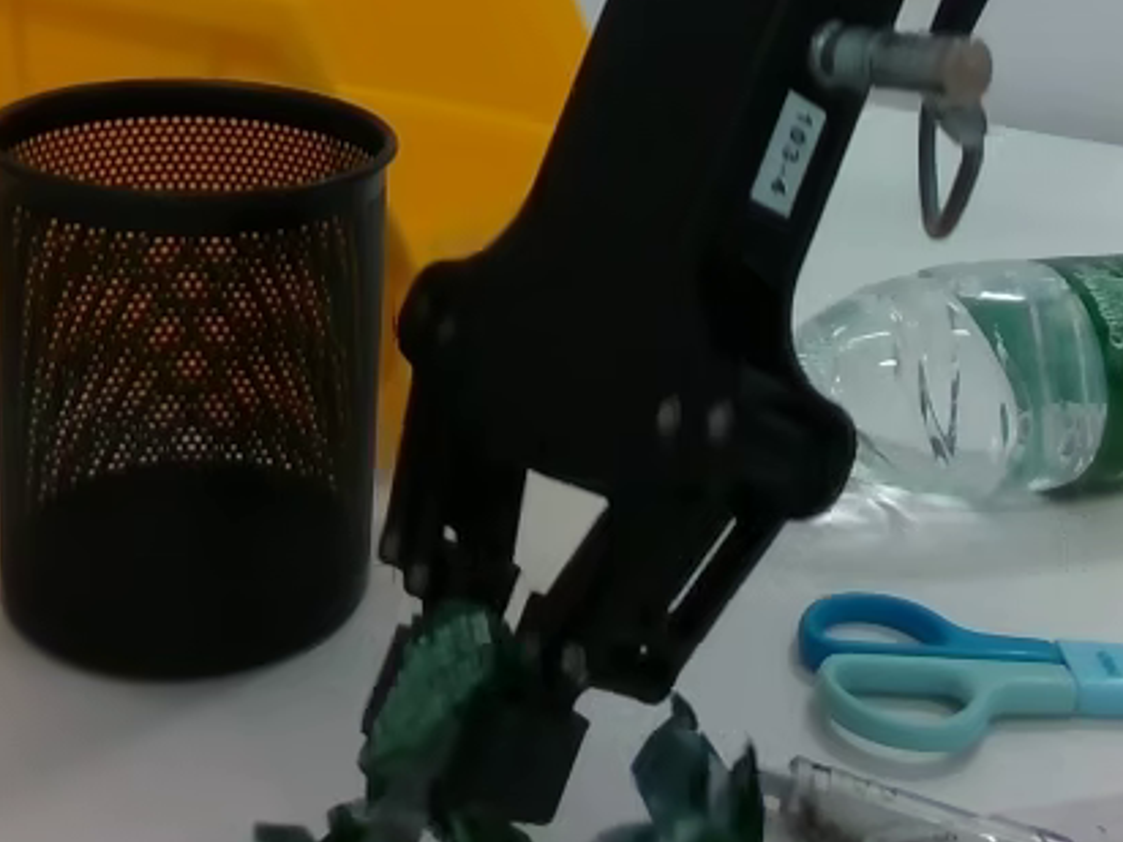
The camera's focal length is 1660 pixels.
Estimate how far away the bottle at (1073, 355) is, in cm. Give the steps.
True size ≈ 5.6 cm
Opposite edges: (1067, 260), (1082, 486)
Apparent size = √((1082 − 1067)² + (486 − 260)²) = 226 px
Distance = focal length × true size / apparent size = 1660 × 5.6 / 226 = 41.1 cm
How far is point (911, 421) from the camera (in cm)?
39.3
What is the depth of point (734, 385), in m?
0.230
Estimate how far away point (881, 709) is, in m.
0.327
